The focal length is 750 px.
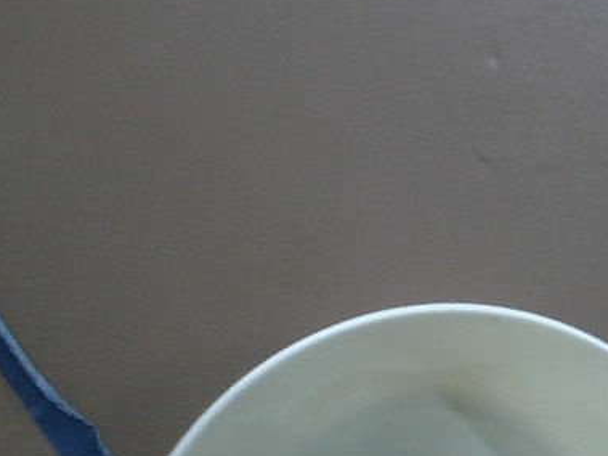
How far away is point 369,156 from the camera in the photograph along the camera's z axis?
19.7 centimetres

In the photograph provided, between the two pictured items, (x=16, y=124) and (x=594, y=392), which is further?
(x=16, y=124)

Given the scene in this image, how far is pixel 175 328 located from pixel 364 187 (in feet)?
0.20

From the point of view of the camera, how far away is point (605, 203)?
7.58 inches

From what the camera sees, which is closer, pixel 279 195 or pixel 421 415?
pixel 421 415

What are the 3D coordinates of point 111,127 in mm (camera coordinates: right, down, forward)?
(-49, -26, 200)

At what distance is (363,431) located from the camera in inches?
6.82

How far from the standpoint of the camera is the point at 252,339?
0.19 m

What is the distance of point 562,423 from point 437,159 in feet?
0.24

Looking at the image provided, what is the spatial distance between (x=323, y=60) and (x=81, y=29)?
0.07 metres

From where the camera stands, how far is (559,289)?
7.37 inches

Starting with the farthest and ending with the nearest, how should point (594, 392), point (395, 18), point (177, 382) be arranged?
point (395, 18)
point (177, 382)
point (594, 392)

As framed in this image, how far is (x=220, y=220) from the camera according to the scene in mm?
193

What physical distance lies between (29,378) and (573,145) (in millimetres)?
150

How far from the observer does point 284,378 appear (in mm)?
161

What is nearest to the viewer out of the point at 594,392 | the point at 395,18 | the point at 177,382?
the point at 594,392

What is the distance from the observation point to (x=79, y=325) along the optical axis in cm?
18.8

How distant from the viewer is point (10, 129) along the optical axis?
0.20 m

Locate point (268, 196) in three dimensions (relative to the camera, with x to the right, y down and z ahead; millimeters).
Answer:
(-9, -8, 195)

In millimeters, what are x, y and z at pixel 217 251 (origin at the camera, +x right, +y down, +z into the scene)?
(-22, 6, 191)

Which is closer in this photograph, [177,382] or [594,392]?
[594,392]

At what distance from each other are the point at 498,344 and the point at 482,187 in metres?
0.05

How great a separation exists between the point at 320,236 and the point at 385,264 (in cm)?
1.8
